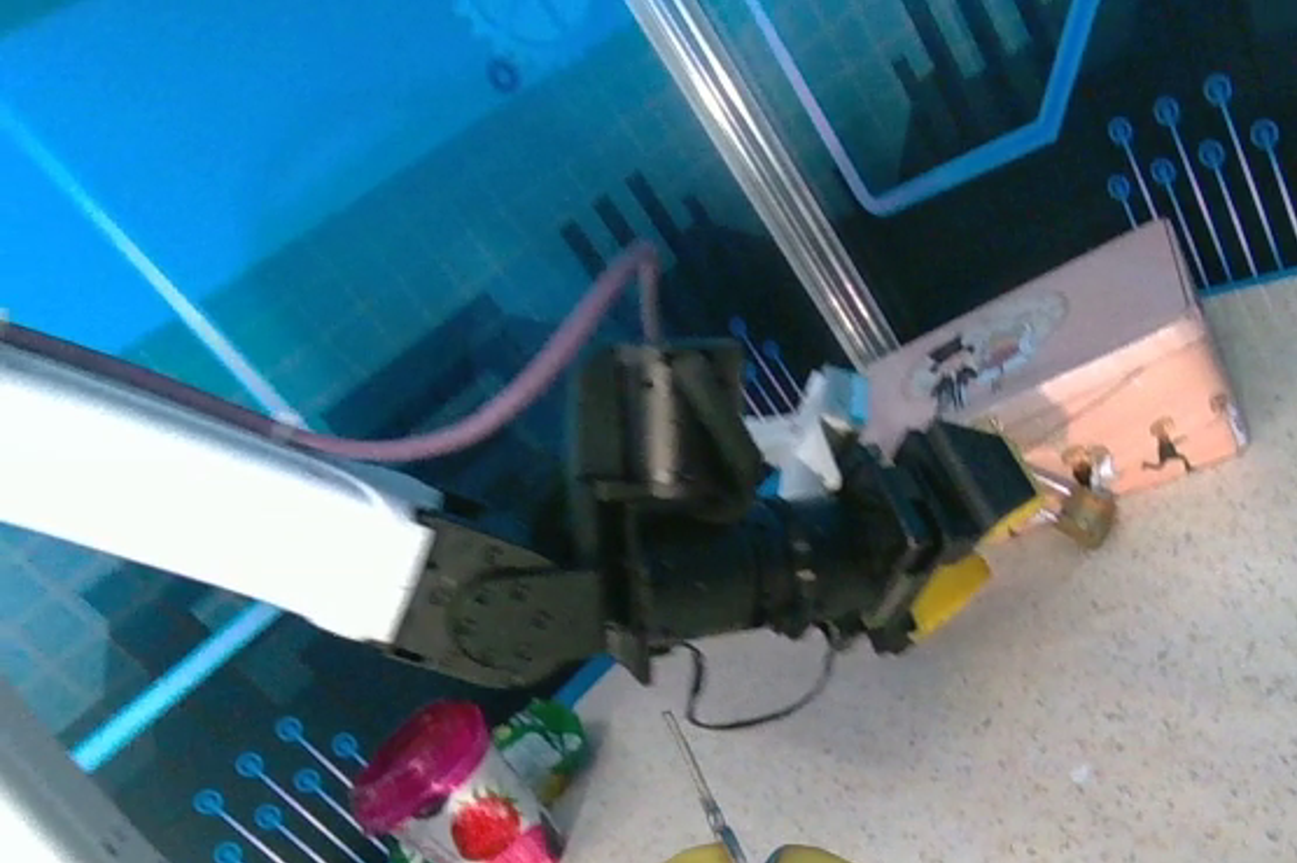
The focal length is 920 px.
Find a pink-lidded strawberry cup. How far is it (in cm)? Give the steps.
Pixel: (437, 789)
Edges: (404, 844), (514, 774)
Size in the image = √((514 - 404)² + (844 - 774)²) = 130 px
Actual size ≈ 7.5 cm
Depth = focal length · actual size / size in the image = 920 · 7.5 / 130 = 53.1 cm
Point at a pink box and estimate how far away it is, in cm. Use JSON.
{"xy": [1090, 367], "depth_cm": 48.0}
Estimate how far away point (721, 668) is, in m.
0.65
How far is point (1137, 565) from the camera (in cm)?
46.7
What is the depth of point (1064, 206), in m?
0.74
